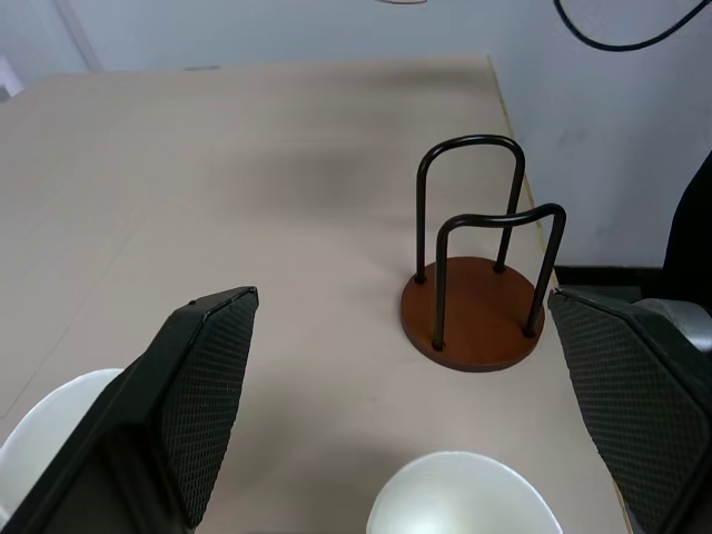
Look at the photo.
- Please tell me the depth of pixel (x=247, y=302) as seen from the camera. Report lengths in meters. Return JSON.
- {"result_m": 0.098}
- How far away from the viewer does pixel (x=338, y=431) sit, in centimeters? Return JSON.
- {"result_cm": 26.3}
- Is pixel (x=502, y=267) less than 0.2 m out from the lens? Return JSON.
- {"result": false}
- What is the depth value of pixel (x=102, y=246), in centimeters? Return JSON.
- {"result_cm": 41.6}
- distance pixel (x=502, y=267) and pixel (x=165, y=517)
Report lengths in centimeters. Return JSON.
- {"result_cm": 30.5}
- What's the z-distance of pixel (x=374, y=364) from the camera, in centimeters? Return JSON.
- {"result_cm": 29.6}
